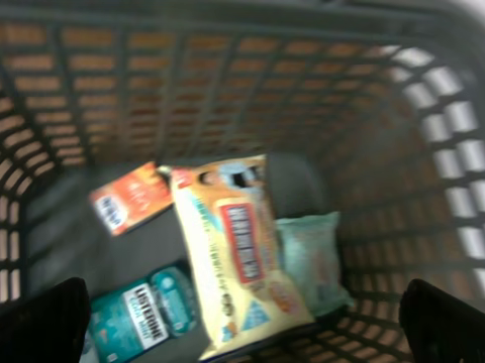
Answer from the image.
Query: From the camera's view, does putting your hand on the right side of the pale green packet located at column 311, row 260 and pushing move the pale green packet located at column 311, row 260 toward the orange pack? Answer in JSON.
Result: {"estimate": "yes"}
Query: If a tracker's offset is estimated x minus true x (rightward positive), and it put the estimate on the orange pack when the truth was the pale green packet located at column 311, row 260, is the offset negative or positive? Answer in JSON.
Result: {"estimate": "negative"}
